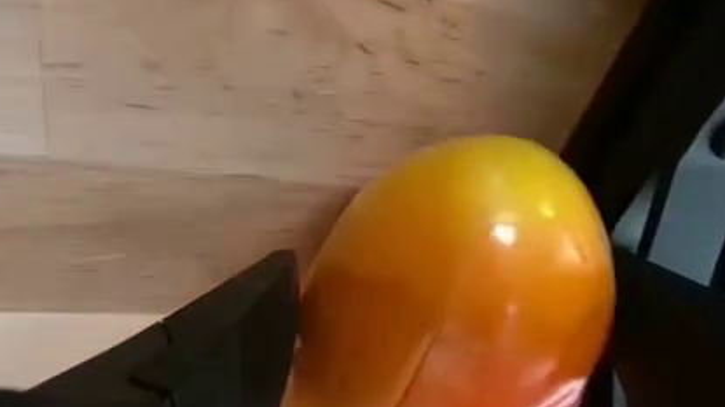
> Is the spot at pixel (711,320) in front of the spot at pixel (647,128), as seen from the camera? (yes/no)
yes
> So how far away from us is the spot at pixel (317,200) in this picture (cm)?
12.0 cm
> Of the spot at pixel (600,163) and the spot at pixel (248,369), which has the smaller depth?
the spot at pixel (248,369)
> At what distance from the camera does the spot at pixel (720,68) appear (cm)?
8.8 cm
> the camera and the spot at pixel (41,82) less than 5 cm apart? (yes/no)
no
